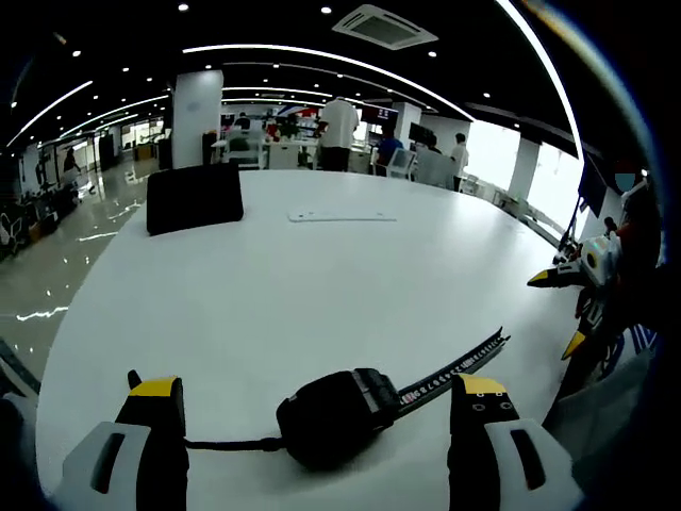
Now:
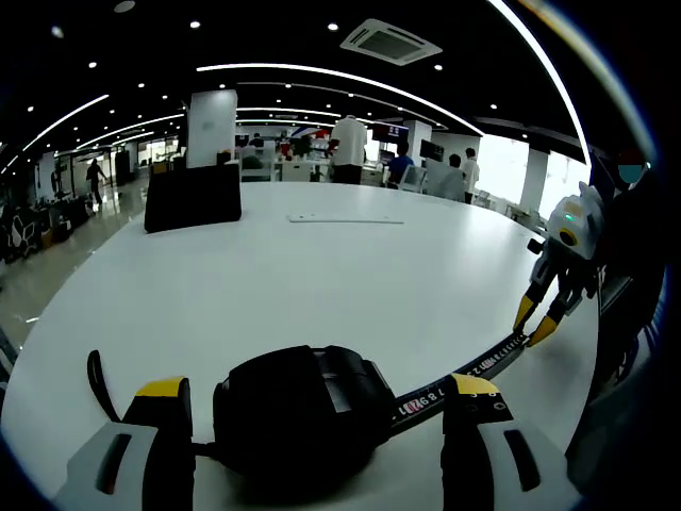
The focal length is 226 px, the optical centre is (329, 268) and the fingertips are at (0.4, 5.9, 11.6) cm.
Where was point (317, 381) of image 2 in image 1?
[358, 395]
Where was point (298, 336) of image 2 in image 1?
[307, 335]
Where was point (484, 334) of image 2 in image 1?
[470, 329]
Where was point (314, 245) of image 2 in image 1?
[317, 248]
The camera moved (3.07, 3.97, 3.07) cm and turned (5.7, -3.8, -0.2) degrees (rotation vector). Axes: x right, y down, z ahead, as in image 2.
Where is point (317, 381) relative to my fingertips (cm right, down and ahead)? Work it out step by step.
Match in image 1: (358, 395)
Lens distortion: too large to triangulate
Depth by eye ≈ 7.2 cm
Right of the camera ≈ -0.4 cm
Down from the camera ≈ 3.9 cm
From the fingertips = (right, down, depth) − fingertips = (-0.4, 3.9, 7.2) − (0.4, 5.9, 11.6) = (-0.8, -2.0, -4.4) cm
Between the fingers? no
